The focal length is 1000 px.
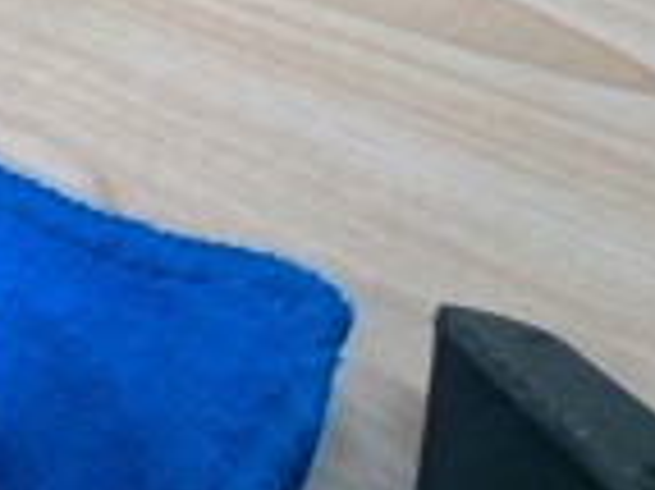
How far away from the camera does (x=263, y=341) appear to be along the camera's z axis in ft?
0.294

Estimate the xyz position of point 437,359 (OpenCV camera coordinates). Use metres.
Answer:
(0.009, 0.010, 0.091)

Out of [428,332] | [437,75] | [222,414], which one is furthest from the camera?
[437,75]

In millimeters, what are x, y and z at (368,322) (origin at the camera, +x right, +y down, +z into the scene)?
(4, 9, 123)

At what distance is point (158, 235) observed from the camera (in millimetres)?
98

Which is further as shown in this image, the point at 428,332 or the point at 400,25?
the point at 400,25

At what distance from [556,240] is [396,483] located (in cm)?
3.8

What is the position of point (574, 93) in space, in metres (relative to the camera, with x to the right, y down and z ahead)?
(0.031, -0.020, 0.143)

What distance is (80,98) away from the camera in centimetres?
13.9

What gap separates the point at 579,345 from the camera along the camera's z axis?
12.3 centimetres

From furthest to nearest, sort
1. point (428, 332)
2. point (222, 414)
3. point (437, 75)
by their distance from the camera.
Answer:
point (437, 75), point (428, 332), point (222, 414)

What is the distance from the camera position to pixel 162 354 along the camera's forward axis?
0.091 meters

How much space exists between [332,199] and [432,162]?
1.4 centimetres

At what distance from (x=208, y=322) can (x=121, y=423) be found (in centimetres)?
1.2

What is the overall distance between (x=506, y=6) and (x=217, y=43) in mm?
41

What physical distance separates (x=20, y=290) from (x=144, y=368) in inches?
0.69

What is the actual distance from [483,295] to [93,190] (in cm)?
5.1

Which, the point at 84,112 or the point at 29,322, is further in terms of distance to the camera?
the point at 84,112

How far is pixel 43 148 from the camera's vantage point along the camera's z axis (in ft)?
0.439

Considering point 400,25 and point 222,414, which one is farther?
point 400,25

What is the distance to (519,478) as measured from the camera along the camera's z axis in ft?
0.262

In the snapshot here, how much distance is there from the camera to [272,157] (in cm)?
13.5

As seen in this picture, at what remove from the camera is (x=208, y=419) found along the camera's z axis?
8.6 cm
